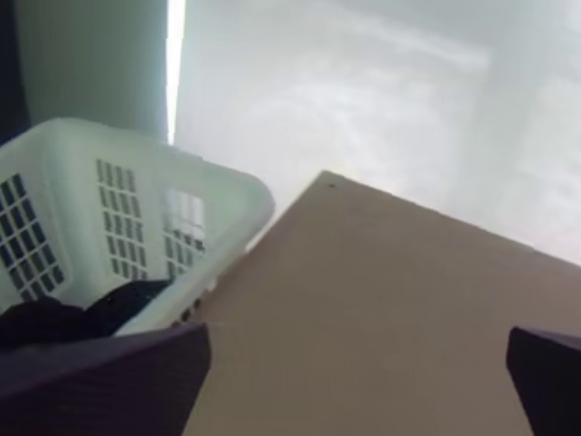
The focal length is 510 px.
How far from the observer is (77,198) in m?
0.704

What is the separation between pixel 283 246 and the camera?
507 millimetres

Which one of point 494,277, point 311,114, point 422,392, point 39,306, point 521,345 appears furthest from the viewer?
point 311,114

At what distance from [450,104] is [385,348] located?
371 mm

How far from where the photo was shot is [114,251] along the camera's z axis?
2.377 feet

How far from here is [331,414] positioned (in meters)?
0.365

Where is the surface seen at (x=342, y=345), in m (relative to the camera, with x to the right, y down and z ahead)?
(0.042, 0.107, 0.417)

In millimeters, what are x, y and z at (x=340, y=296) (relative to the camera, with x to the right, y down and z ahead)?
(45, 72, 461)

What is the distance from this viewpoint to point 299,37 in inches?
27.66

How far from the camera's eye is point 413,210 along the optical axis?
569 mm

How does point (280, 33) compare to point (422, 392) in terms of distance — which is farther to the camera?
point (280, 33)

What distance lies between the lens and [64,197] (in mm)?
702

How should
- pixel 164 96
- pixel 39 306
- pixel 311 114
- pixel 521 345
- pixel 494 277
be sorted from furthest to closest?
1. pixel 164 96
2. pixel 311 114
3. pixel 39 306
4. pixel 494 277
5. pixel 521 345

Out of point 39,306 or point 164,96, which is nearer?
point 39,306

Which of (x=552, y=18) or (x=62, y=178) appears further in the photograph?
(x=62, y=178)

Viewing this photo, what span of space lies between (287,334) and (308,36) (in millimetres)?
449

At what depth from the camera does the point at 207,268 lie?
437 mm

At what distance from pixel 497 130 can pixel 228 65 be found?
428 mm

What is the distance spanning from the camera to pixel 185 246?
630 mm

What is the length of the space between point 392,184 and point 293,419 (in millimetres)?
468

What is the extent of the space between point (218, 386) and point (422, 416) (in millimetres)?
159

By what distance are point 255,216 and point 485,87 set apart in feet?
1.135

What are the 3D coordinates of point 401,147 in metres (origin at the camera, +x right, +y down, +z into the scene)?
(0.158, -0.102, 0.715)
